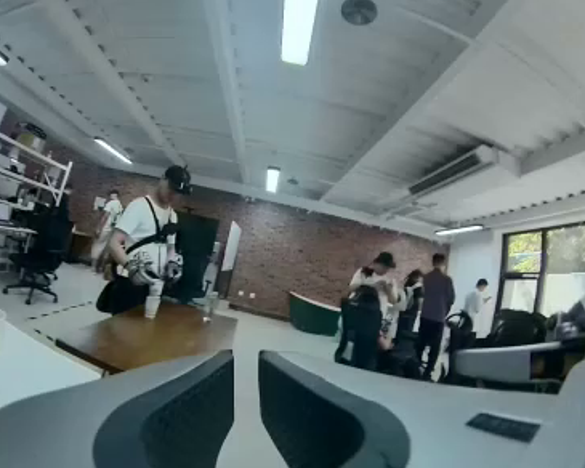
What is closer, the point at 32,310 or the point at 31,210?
the point at 32,310

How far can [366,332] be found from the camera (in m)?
2.034

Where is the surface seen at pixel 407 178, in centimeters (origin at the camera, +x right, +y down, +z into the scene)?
(187.4, -87.4, 377.3)

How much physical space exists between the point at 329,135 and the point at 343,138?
194mm

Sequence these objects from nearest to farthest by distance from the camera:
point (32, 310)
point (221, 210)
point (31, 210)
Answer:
point (32, 310), point (31, 210), point (221, 210)

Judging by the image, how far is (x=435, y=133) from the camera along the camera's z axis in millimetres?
2505

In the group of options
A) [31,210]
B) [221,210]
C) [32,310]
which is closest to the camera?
[32,310]

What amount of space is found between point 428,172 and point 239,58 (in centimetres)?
297.8

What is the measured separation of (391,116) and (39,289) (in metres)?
4.562

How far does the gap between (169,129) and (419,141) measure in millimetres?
3680

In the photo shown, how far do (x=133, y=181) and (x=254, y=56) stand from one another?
4333 millimetres

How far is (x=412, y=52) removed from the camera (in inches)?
61.92

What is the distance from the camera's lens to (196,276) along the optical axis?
393.2cm

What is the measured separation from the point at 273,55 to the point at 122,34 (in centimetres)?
150.0

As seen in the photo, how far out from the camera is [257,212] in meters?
5.055

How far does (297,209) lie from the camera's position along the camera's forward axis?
5184 mm

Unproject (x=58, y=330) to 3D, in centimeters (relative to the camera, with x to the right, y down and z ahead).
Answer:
(-221.6, 98.3, 160.9)

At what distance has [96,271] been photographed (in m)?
4.184

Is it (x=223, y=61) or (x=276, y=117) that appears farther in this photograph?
(x=276, y=117)

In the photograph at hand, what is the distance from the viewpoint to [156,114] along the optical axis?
9.945ft

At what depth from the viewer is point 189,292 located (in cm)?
386.1

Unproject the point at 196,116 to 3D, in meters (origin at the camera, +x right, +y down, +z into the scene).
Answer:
(-1.310, -1.670, 3.007)

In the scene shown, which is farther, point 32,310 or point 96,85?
point 96,85
